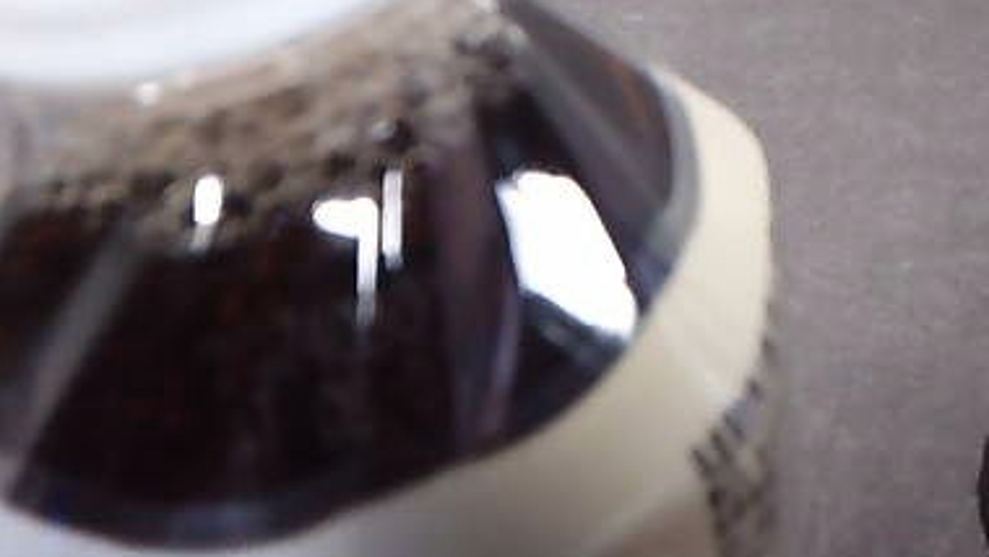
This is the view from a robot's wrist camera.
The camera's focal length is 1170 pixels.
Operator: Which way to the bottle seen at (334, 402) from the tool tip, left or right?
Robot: Left
